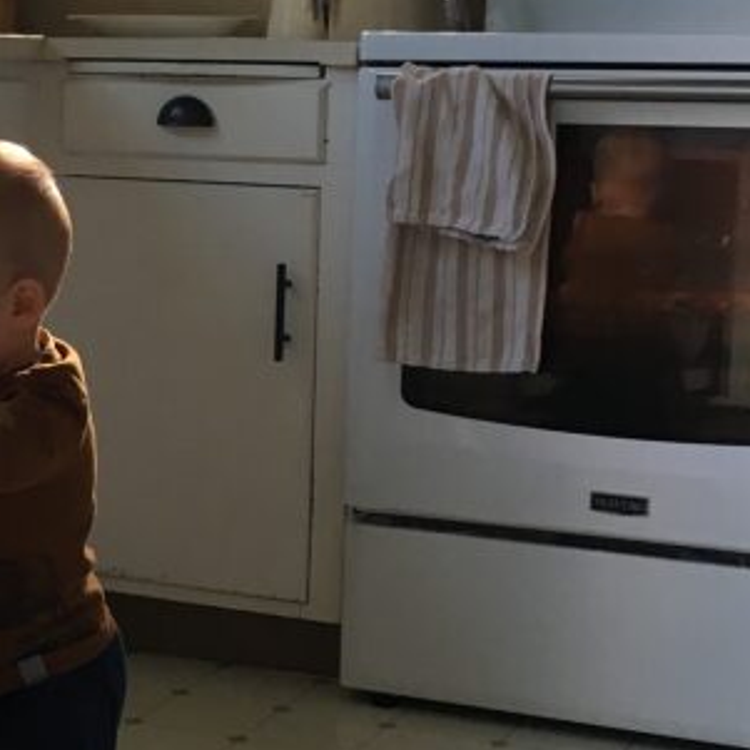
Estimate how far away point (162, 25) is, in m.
3.301
